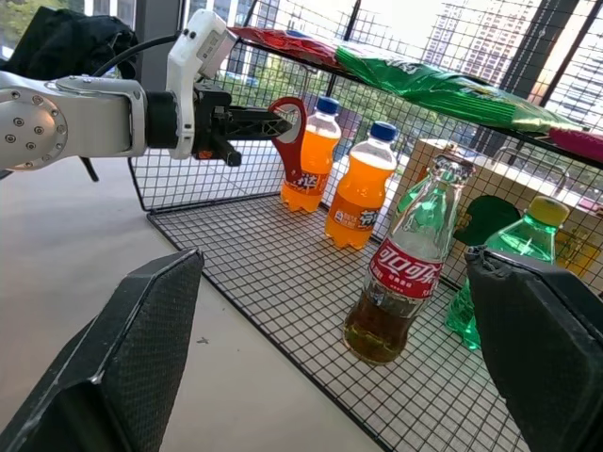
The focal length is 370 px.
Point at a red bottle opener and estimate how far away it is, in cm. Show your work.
Pixel: (287, 143)
Edge pixels: (272, 141), (302, 138)
Size in pixels = sqrt((302 - 272)**2 + (141 - 138)**2) = 30 px
Actual size ~ 3.2 cm
Distance = focal length * actual size / size in pixels = 370 * 3.2 / 30 = 39.5 cm
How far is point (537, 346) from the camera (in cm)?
7.0
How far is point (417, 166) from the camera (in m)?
0.549
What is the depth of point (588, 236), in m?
0.411
